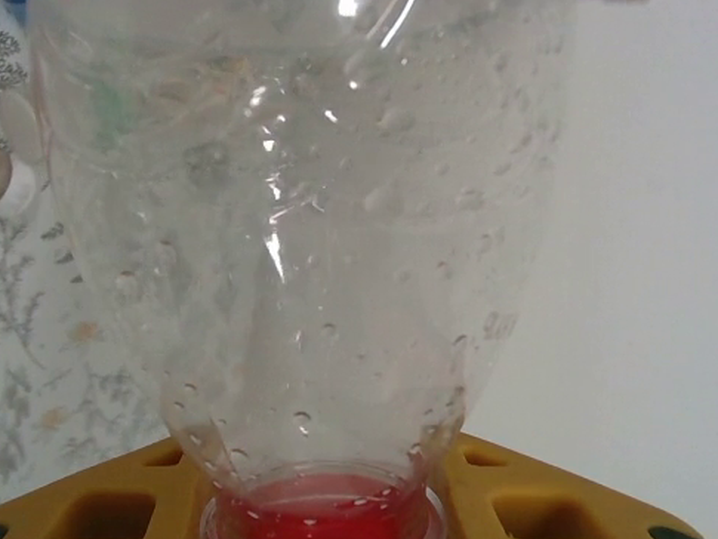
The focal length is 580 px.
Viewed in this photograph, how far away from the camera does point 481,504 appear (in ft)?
0.231

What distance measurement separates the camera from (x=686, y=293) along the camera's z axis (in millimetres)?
478

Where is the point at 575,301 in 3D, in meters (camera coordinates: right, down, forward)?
(0.183, 0.027, 0.508)

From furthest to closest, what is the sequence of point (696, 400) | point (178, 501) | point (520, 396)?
point (520, 396) → point (696, 400) → point (178, 501)

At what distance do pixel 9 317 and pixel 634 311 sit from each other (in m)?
0.458

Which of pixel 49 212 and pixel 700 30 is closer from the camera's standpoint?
pixel 49 212

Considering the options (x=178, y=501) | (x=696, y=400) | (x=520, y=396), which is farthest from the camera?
(x=520, y=396)

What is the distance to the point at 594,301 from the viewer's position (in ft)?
1.648

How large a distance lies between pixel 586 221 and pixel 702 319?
0.374 ft

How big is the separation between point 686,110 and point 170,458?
519mm

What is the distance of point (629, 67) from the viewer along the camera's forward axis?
0.497 meters

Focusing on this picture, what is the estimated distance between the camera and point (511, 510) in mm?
74

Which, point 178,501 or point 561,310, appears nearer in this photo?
point 178,501

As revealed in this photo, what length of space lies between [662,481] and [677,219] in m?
0.208

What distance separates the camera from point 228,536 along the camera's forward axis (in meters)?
0.069

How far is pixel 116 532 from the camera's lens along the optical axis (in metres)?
0.072

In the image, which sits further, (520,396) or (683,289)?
(520,396)

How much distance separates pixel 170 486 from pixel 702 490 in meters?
0.512

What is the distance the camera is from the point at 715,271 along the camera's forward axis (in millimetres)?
471

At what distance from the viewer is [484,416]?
0.534 m

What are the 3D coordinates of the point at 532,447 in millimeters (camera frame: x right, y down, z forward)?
(148, 153, 518)

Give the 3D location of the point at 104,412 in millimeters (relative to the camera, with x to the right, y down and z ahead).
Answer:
(-181, 102, 406)
